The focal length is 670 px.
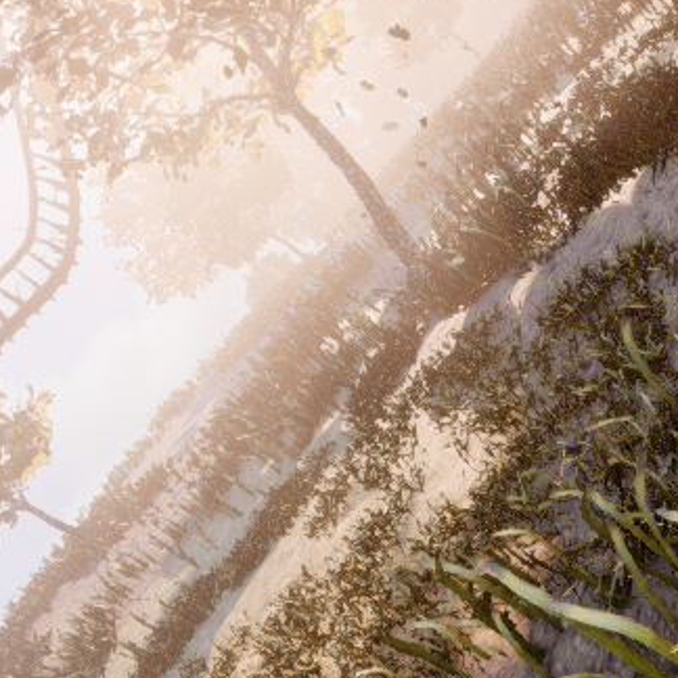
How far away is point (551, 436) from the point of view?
6.10m

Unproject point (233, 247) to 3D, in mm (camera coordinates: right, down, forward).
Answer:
(-6913, -5889, 49135)

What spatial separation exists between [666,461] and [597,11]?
1907cm

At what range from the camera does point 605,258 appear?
27.4 feet

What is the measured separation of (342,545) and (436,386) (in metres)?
3.08

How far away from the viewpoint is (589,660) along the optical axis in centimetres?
374

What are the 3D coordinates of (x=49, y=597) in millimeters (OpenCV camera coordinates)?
(-13672, 12531, 32736)

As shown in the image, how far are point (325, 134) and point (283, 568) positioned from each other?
1041 centimetres

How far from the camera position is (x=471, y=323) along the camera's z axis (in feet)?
36.4

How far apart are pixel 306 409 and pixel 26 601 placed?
26.0m

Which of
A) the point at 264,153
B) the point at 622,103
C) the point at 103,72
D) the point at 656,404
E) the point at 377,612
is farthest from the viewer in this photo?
the point at 264,153

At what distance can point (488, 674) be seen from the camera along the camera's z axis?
4566 millimetres

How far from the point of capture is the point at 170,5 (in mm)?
14782

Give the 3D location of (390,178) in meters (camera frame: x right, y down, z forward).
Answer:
(2.94, -8.13, 36.67)

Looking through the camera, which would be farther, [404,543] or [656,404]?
[404,543]

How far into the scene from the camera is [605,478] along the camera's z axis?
478 centimetres

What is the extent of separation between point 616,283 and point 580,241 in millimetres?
2650

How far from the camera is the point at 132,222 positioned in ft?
218

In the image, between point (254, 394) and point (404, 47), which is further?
point (404, 47)

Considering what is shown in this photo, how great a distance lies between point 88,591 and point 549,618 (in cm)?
2821

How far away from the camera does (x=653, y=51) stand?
13.6m

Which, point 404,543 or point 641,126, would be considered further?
point 641,126

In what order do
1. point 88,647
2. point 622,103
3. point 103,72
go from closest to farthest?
point 622,103, point 103,72, point 88,647
